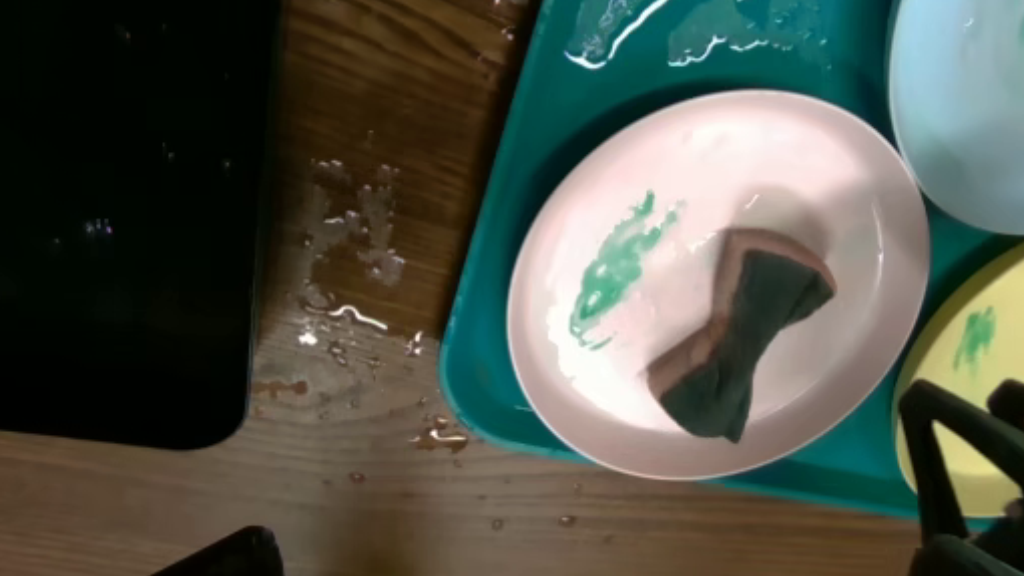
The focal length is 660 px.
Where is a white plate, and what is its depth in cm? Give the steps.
Location: (759, 159)
Endpoints: (528, 399), (907, 172)
Apparent span = √((907 - 528)² + (399 - 172)²) = 442 px
Actual span ≈ 18.5 cm
Depth = focal length × actual span / apparent span = 660 × 18.5 / 442 = 27.6 cm
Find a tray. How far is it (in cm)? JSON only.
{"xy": [804, 41], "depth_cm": 24.9}
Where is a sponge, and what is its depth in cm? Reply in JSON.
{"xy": [772, 288], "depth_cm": 27.0}
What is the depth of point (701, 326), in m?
0.30
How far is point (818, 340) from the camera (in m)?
0.32
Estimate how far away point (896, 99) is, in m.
0.25
